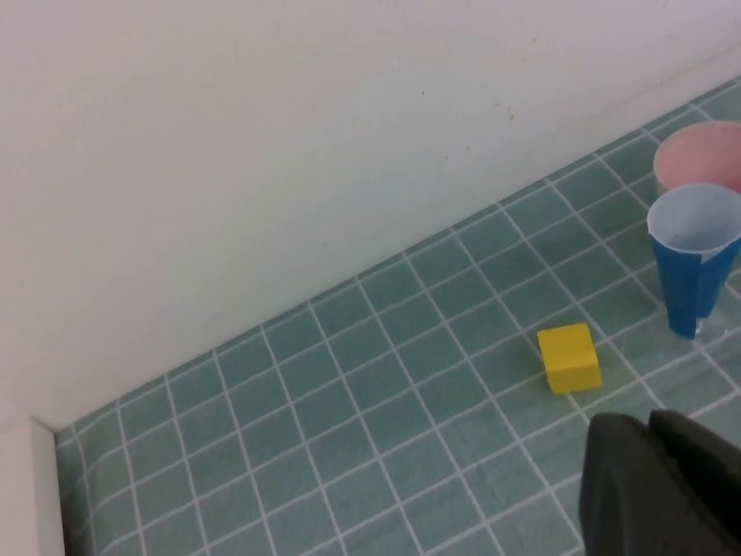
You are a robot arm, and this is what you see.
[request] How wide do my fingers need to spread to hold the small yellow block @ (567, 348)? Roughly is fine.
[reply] roughly 4 centimeters
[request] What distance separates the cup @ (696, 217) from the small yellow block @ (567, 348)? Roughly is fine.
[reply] Straight line: 12 centimeters.
